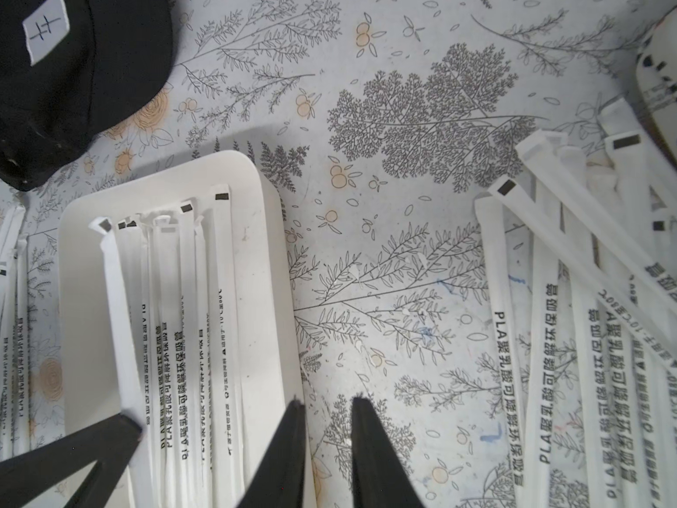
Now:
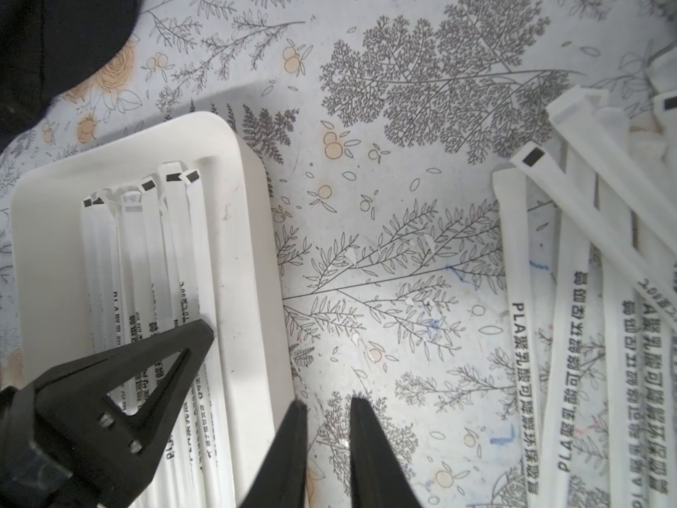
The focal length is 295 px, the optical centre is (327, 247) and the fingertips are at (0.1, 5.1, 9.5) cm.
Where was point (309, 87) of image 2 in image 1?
[318, 128]
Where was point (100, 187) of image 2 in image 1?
[133, 212]
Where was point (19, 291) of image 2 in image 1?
[57, 305]
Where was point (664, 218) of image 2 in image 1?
[617, 239]
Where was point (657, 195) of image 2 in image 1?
[610, 220]
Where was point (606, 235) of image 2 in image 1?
[571, 253]
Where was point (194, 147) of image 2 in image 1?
[221, 179]
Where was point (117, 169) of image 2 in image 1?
[151, 197]
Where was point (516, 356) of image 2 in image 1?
[500, 360]
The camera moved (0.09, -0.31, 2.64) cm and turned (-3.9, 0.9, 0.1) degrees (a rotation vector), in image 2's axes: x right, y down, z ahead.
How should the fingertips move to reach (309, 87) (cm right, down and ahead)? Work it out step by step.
In image 1: (318, 128)
Lens distortion: small, but non-square pixels can throw off triangulation
Depth by eye ~ 18.5 cm
Right of the camera ~ -1.1 cm
Down from the camera ~ -9.4 cm
Offset = (right, down, depth) - fingertips = (-1.1, -9.4, 18.5) - (0.1, 5.1, 9.5) = (-1.2, -14.5, 9.0) cm
Between the fingers? no
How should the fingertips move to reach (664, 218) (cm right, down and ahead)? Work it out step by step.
In image 1: (617, 239)
Lens distortion: small
Without the rotation = (617, 239) rotated by (3.9, -0.9, -0.1) degrees = (609, 219)
Parallax in x = 609 - 664 = -55 px
Pixels from centre = 609 - 327 = 282 px
Depth = (focal length * move right - pixels from centre * move ahead) / parallax = (295 * 0.09 - 282 * 2.64) / (-55) = (26.55 - 744.48) / (-55) = -717.93 / (-55) = 13.1 cm
Right of the camera = (x - centre x) * depth / focal length = (664 - 327) * 13.1 / 295 = 15.0 cm
Down from the camera = (y - centre y) * depth / focal length = (218 - 247) * 13.1 / 295 = -1.3 cm
Offset = (right, down, depth) - fingertips = (15.0, -1.3, 13.1) - (0.1, 5.1, 9.5) = (14.9, -6.4, 3.6) cm
Between the fingers? no
